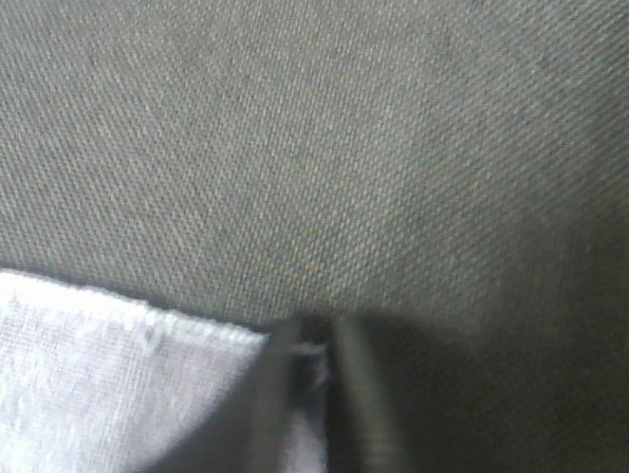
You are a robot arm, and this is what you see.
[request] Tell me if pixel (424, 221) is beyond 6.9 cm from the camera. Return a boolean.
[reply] true
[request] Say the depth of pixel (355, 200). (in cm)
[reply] The camera is 11.9 cm from pixel (355, 200).
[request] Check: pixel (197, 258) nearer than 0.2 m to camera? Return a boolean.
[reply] true
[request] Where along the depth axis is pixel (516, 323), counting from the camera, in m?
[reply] About 0.110 m from the camera.
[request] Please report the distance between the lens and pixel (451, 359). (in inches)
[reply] Depth: 4.3 in.
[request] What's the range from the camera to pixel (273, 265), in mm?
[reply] Its depth is about 120 mm.
